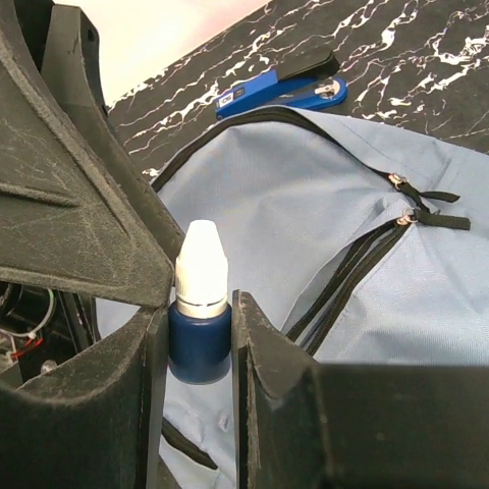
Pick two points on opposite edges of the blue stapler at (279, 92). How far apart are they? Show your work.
Physical size ≈ 13.7 cm
Edge pixels: (216, 113), (334, 74)
Apparent size = √((334 − 216)² + (113 − 74)²) = 124 px
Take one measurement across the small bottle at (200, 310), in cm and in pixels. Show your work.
Physical size ≈ 5.1 cm
Edge pixels: (200, 220), (200, 383)
Apparent size = 383 − 220 = 163 px
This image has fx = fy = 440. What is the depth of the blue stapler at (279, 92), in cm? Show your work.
Distance = focal length × physical size ÷ apparent size = 440 × 13.7 ÷ 124 = 48.6 cm
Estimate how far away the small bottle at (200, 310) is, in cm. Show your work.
Distance = focal length × physical size ÷ apparent size = 440 × 5.1 ÷ 163 = 13.8 cm
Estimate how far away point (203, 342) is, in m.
0.133
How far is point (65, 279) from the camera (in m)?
0.119
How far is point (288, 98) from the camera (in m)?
0.505
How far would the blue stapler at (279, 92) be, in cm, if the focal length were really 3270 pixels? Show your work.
Distance = focal length × physical size ÷ apparent size = 3270 × 13.7 ÷ 124 = 361.3 cm
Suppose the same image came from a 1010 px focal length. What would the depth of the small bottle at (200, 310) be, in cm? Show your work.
Distance = focal length × physical size ÷ apparent size = 1010 × 5.1 ÷ 163 = 31.6 cm
